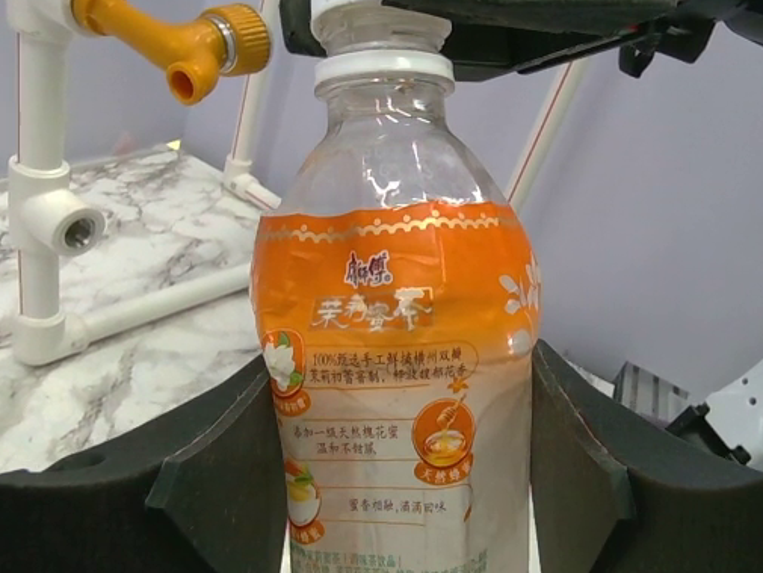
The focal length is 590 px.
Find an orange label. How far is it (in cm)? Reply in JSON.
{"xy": [392, 363], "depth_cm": 10.5}
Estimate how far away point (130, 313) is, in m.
0.525
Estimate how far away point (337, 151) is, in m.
0.116
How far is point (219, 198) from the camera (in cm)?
80.2
